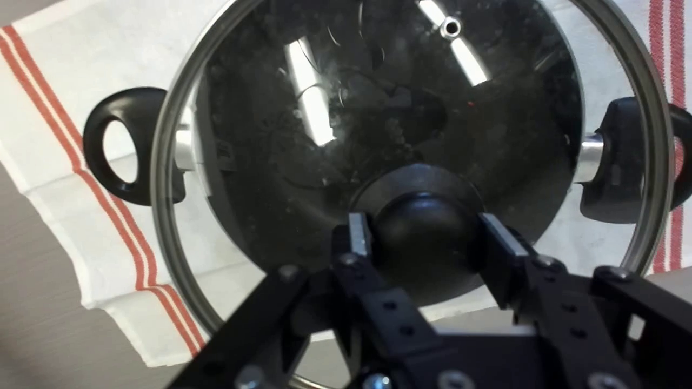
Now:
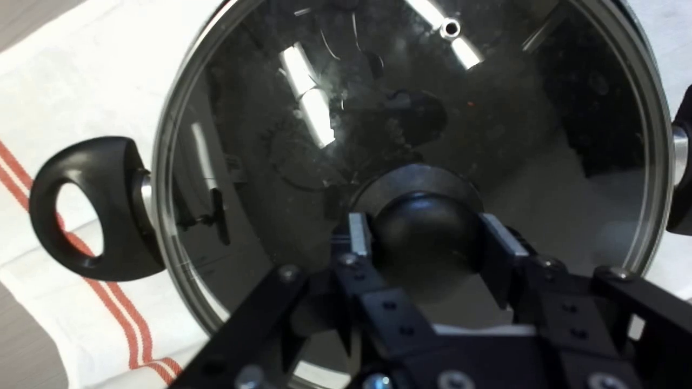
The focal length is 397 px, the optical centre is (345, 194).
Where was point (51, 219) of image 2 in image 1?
[98, 148]
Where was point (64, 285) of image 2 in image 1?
[86, 211]
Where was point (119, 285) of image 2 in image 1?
[133, 218]
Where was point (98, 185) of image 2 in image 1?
[139, 125]
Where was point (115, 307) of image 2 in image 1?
[128, 236]
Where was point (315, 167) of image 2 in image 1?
moved
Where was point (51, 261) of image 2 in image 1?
[77, 189]
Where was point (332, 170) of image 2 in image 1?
moved
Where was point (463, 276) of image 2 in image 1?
moved
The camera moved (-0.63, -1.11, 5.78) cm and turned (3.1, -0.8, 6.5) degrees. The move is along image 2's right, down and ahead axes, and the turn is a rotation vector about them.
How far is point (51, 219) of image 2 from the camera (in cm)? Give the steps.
Match in image 1: (98, 148)
Lens distortion: small
Without the rotation = (98, 148) rotated by (-3.1, 0.8, -6.5) degrees = (104, 197)
Parallax in x = 104 - 51 = 53 px
Pixels from centre = 104 - 345 = -241 px
Depth = (focal length · move right - pixels from centre · move ahead) / parallax = (397 · (-0.63) - (-241) · 5.78) / 53 = (-250.11 - (-1392.98)) / 53 = 1142.87 / 53 = 21.6 cm
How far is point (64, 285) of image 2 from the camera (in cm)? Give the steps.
Match in image 1: (86, 211)
Lens distortion: small
Without the rotation = (86, 211) rotated by (-3.1, 0.8, -6.5) degrees = (97, 261)
Parallax in x = 97 - 64 = 33 px
Pixels from centre = 97 - 345 = -248 px
Depth = (focal length · move right - pixels from centre · move ahead) / parallax = (397 · (-0.63) - (-248) · 5.78) / 33 = (-250.11 - (-1433.44)) / 33 = 1183.33 / 33 = 35.9 cm
